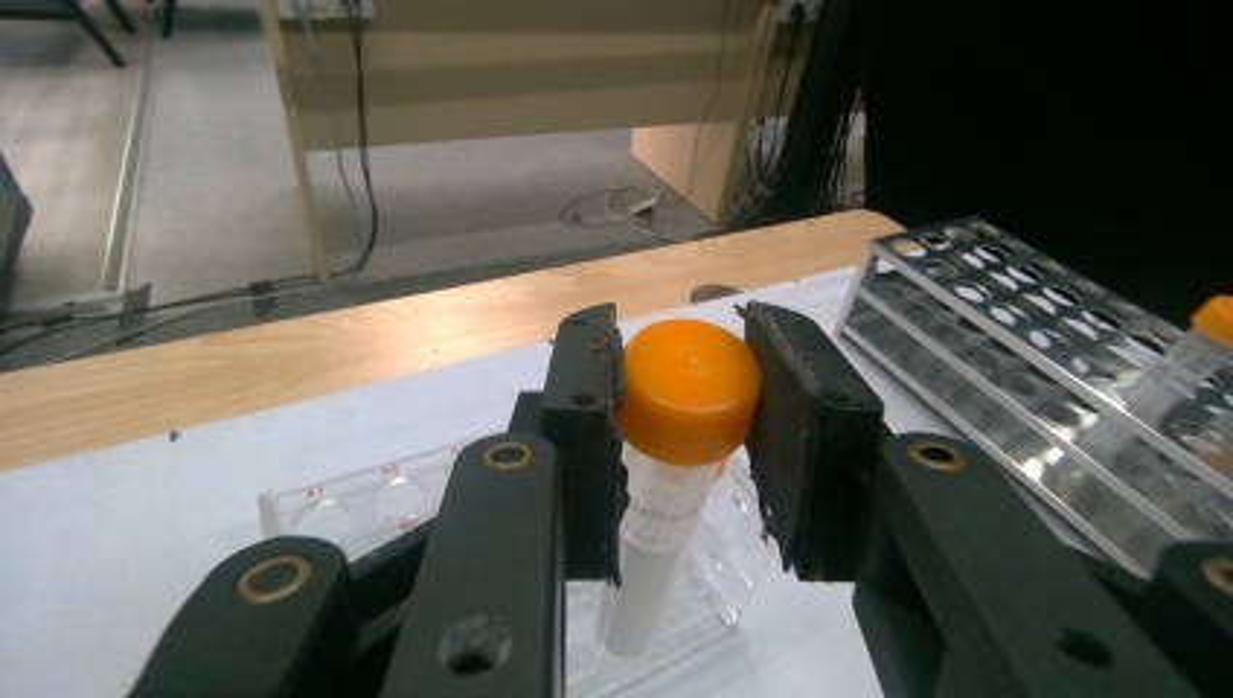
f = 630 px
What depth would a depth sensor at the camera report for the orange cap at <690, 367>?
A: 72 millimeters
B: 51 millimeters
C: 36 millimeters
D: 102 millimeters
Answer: D: 102 millimeters
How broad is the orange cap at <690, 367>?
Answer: 20 millimeters
